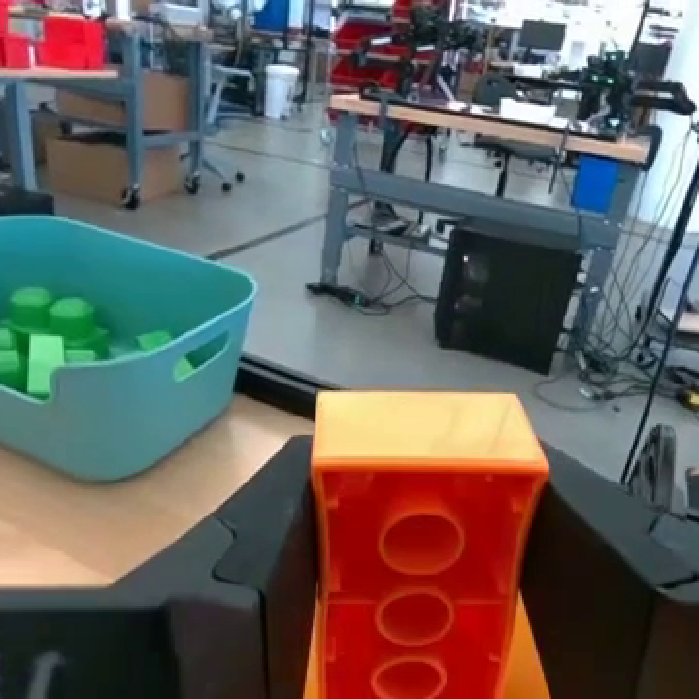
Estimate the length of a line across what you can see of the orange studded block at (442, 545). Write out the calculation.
True span ≈ 2.8 cm
Opposite edges: (321, 545), (523, 545)
Apparent span = 523 − 321 = 202 px
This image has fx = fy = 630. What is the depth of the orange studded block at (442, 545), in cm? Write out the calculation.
Depth = focal length × true span ÷ apparent span = 630 × 2.8 ÷ 202 = 8.7 cm
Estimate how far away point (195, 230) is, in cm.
328.9
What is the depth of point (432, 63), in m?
2.65
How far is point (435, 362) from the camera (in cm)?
229.3
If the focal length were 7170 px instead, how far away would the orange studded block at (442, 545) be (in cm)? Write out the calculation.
Depth = focal length × true span ÷ apparent span = 7170 × 2.8 ÷ 202 = 99.4 cm
